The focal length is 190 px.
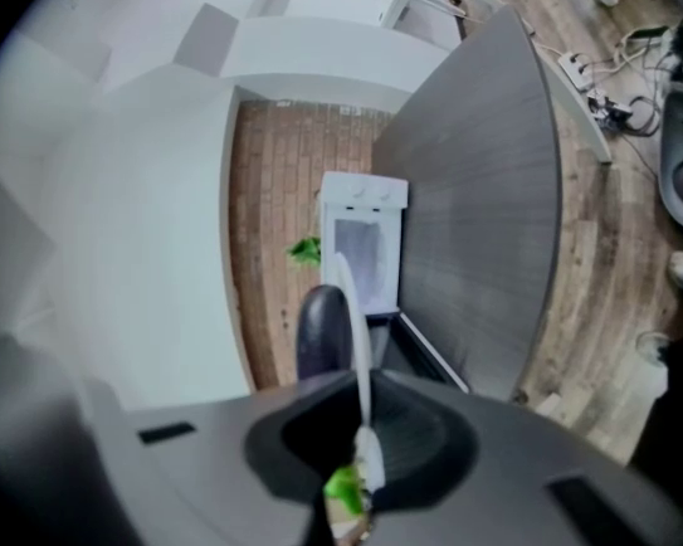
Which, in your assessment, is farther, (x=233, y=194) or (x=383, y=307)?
(x=233, y=194)

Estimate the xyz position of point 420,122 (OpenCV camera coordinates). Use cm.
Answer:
(21.0, -42.6, 42.3)

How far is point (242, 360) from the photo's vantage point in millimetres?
847

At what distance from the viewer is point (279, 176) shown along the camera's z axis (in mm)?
830

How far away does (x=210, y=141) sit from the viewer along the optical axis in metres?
0.626

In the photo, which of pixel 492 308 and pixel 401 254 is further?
pixel 401 254

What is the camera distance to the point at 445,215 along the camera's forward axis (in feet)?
1.206

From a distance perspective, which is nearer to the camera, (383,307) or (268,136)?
(383,307)

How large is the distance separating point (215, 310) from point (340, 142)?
0.963 metres

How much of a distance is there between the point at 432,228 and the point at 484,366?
0.324 m

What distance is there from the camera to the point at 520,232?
199 mm

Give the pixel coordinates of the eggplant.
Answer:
(321, 335)

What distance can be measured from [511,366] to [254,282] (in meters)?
0.980

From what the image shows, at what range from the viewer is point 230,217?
830mm

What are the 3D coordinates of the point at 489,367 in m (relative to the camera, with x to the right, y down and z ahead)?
(0.251, 0.164, 0.244)

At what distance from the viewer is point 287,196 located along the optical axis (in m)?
0.853

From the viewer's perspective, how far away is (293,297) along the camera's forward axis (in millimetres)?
941

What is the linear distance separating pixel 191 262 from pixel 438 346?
3.093 feet

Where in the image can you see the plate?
[361,340]
